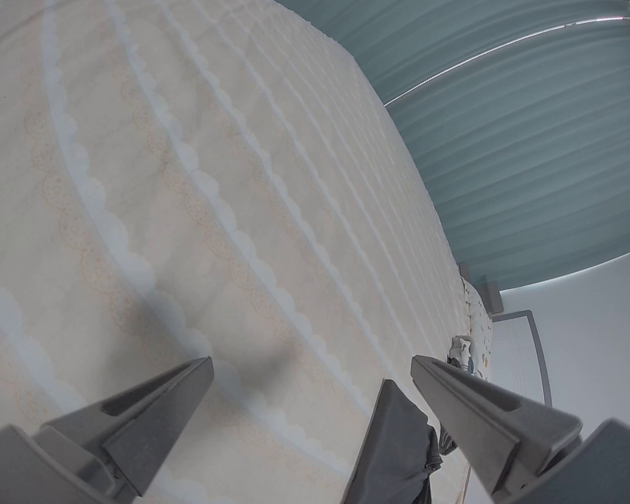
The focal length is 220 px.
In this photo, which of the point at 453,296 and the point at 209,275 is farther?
the point at 453,296

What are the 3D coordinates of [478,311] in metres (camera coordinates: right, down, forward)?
(0.972, 0.345, 1.075)

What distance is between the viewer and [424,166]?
1348 mm

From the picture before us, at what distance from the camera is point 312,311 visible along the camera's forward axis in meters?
0.202

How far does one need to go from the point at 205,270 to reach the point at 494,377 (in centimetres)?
159.0

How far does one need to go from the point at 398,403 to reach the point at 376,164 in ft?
1.587

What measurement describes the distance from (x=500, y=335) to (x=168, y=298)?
1.788m

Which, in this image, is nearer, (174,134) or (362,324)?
(174,134)

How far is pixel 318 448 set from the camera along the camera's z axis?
0.518 ft

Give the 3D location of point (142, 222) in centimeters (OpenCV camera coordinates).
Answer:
(-10.7, -1.9, 11.2)

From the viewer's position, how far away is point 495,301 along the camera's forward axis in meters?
1.384

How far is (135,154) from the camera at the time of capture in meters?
0.114

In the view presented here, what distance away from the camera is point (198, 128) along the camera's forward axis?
158mm

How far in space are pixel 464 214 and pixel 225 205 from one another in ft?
5.583

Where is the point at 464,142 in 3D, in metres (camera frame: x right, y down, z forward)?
(0.965, -0.709, 1.145)

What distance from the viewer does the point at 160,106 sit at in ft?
0.436

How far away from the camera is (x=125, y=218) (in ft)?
0.340

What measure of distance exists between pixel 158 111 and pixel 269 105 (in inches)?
5.79

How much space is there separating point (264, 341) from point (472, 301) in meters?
1.431

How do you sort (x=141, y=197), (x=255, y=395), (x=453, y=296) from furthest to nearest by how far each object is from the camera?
(x=453, y=296), (x=255, y=395), (x=141, y=197)

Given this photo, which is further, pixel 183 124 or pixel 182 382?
pixel 183 124

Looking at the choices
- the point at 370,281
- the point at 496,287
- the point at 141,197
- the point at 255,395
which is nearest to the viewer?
the point at 141,197

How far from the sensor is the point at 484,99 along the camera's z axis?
941 mm
